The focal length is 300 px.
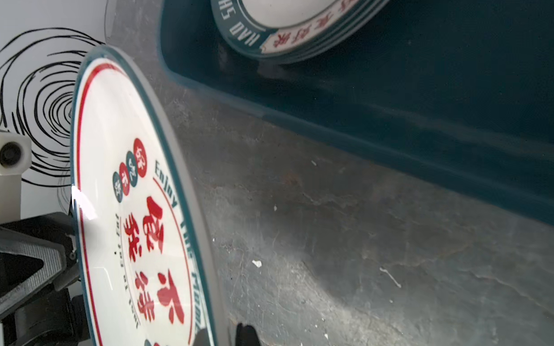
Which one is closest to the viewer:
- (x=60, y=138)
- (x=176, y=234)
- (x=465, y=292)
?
(x=176, y=234)

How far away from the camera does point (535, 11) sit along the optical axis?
174 millimetres

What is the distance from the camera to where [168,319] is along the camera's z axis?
14.3cm

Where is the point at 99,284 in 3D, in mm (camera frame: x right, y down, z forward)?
(-128, 75, 197)

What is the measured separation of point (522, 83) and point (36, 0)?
0.675 m

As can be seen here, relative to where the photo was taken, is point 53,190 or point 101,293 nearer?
point 101,293

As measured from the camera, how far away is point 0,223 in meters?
0.214

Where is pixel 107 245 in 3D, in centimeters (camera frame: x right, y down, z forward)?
(-11.6, 4.7, 18.8)

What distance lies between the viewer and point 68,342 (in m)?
0.372

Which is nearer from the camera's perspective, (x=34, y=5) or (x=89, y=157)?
(x=89, y=157)

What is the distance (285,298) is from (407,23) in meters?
0.212

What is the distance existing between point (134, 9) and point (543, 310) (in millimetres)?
562

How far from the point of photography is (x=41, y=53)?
501 mm

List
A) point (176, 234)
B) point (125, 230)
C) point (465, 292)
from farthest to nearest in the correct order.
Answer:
point (465, 292), point (125, 230), point (176, 234)

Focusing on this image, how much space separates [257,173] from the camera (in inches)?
11.33

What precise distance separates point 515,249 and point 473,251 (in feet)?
0.057

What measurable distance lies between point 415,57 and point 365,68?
0.098ft

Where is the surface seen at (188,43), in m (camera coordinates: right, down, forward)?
(-0.089, -0.121, 0.286)

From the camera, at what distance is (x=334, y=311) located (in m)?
0.238

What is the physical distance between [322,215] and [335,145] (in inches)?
3.84

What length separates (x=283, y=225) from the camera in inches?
10.57

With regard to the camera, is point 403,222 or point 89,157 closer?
point 89,157

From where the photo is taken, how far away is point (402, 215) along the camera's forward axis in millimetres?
212
